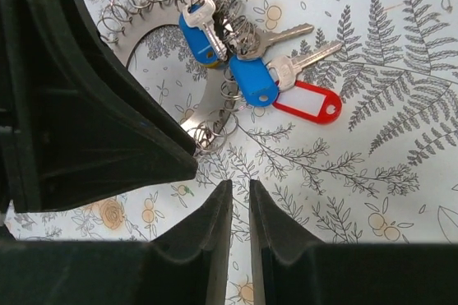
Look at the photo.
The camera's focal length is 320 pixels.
If the red tag at (316,104) is tapped gently on its right side as the camera sees it, so it shifts a bit, are the blue tag at (197,41) and the red tag at (316,104) closer together or further apart afterwards?
Answer: closer together
Is a rightward move in the image the correct choice for getting from the blue tag at (197,41) to the red tag at (316,104)?
Answer: yes
